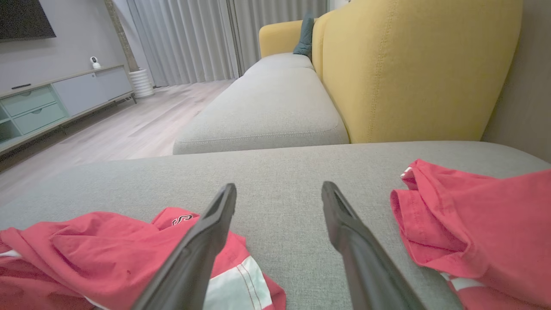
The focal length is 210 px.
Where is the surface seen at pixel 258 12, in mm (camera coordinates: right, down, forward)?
(-262, -2399, 3132)

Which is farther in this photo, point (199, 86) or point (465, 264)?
point (199, 86)

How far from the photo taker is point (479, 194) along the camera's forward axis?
210mm

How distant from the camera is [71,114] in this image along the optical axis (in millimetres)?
1979

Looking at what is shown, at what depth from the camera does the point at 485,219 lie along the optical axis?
0.187 metres

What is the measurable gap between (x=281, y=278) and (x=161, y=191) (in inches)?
10.03

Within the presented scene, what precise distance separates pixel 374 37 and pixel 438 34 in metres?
0.120

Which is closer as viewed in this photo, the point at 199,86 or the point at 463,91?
the point at 463,91

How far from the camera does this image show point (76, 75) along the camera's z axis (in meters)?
2.026

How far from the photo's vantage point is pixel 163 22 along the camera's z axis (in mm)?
3273

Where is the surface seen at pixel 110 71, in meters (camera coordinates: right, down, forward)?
(-1.964, -1.200, 2.442)

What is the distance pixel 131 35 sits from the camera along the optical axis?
3.203 metres

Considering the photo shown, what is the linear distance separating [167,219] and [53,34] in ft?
10.467

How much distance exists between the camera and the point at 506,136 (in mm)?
466

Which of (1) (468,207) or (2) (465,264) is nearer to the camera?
(2) (465,264)

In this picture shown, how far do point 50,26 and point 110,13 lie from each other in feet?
3.104

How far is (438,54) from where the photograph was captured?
419 millimetres

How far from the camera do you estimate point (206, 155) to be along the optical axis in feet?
1.562

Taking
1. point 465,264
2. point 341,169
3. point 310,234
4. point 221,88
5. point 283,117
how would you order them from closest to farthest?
point 465,264 < point 310,234 < point 341,169 < point 283,117 < point 221,88

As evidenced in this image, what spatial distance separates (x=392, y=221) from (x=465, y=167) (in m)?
0.194

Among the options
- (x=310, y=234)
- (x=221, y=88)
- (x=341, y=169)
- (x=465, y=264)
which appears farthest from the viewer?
(x=221, y=88)

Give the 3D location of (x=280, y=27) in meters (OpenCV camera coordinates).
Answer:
(0.048, -1.681, 2.435)

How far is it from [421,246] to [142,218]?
34.2 cm
